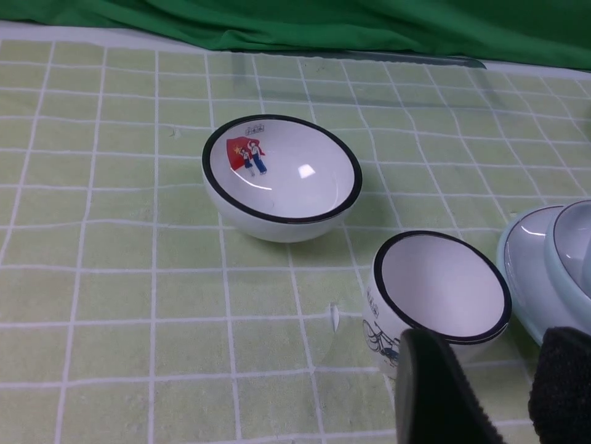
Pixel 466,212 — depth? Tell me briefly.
45.9 centimeters, roughly.
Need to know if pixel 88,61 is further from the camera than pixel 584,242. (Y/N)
Y
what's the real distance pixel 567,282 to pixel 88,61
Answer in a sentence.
It comes to 43.2 centimeters.
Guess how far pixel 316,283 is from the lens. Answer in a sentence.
Its depth is about 38.4 centimeters.
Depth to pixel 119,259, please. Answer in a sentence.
Its depth is about 36.7 centimeters.
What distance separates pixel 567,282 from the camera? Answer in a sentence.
Pixel 567,282 sits about 36.0 centimeters away.
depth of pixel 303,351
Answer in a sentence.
It's about 34.6 centimeters away.
